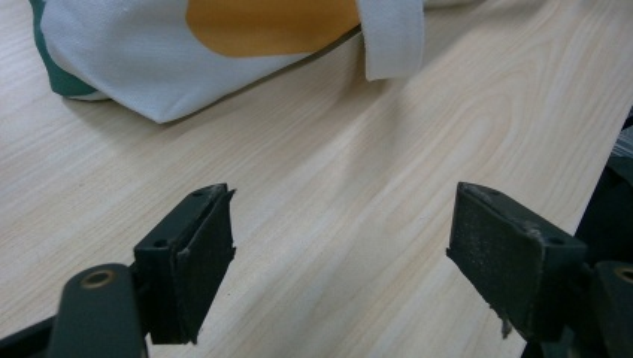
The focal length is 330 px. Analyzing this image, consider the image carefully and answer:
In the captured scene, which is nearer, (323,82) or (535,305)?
(535,305)

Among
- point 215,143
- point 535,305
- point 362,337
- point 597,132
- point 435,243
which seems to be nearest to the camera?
point 535,305

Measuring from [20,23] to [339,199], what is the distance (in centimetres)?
23.6

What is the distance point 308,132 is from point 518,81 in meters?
0.147

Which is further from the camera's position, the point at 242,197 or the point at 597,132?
the point at 597,132

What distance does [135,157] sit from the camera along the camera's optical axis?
0.517ft

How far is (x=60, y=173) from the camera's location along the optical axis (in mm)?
150

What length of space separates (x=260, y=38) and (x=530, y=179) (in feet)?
0.513

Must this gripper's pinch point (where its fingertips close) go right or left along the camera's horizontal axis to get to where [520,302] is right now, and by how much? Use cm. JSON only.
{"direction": "right", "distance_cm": 3.5}

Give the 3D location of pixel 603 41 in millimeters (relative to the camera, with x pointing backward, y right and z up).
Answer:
(-243, 217, 104)

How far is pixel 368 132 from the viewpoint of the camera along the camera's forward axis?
0.581 feet

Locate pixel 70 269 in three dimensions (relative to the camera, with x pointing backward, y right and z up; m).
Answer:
(-0.127, -0.097, -0.036)

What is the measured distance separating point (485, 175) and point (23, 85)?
0.835 feet

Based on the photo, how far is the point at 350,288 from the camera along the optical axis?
0.433 feet

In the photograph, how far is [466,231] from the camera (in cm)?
9.0

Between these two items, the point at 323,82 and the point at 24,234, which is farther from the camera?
the point at 323,82

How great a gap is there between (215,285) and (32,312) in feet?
0.287

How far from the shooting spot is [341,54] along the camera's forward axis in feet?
0.692

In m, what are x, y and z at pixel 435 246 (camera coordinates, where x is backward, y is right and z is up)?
(-0.144, 0.053, -0.030)

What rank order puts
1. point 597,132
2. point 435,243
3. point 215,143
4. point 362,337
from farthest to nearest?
point 597,132 → point 215,143 → point 435,243 → point 362,337

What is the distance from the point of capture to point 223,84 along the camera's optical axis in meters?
0.166

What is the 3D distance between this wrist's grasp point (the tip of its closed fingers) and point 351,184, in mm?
46

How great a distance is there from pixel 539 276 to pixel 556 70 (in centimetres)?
21.6

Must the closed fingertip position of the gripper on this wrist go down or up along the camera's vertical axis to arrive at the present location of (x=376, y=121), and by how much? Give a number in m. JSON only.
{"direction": "up", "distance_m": 0.040}

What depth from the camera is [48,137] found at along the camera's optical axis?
0.160 metres

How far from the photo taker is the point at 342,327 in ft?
0.406

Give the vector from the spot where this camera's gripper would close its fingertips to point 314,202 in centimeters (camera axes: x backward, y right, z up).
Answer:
(-3.8, -1.1, -0.3)
